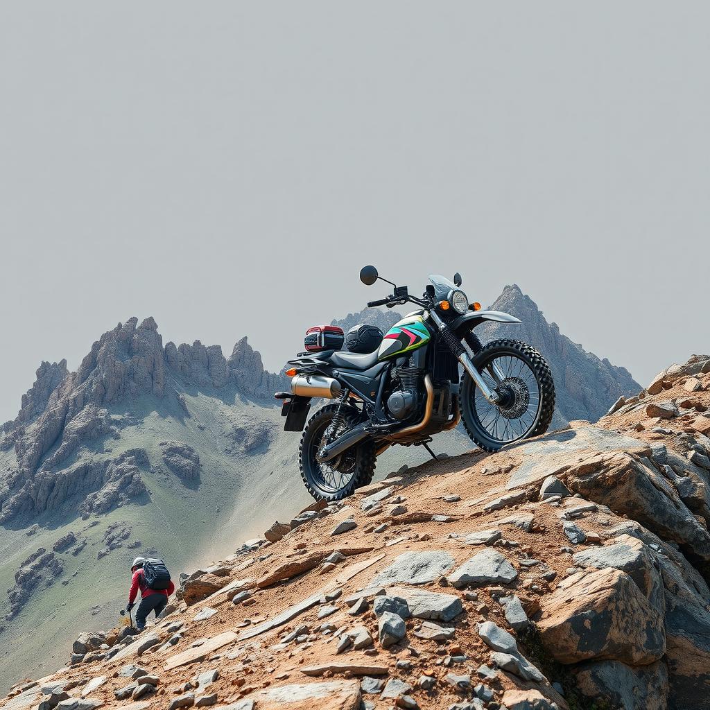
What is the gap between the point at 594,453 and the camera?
27.7ft

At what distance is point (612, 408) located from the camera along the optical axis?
14.8 m

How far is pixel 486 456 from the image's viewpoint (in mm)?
10672

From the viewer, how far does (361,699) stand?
14.7 feet

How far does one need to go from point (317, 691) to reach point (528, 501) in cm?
410

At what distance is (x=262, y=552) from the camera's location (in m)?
10.4

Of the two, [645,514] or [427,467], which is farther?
[427,467]

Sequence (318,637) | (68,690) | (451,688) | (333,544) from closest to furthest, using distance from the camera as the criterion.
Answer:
1. (451,688)
2. (318,637)
3. (68,690)
4. (333,544)

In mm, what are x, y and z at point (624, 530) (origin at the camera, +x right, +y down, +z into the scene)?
(2752, 1789, 6957)

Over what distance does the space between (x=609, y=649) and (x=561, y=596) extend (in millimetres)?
528

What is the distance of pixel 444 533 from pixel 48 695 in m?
4.53

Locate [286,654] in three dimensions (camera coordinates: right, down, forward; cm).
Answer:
(-56, 244, 554)

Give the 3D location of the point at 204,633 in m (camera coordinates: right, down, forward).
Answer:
(-1.61, 2.98, 7.29)

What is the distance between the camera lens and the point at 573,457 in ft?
28.5

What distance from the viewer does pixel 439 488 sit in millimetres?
9711

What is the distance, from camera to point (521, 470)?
9.04 m

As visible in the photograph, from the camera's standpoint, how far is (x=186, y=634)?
292 inches

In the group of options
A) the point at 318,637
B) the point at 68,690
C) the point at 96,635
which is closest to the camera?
the point at 318,637

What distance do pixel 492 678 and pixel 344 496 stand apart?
302 inches

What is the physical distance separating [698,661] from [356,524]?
4.37 meters

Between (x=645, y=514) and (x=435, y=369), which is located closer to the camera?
(x=645, y=514)

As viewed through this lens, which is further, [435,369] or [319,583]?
[435,369]

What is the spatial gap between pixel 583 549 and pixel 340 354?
24.7ft
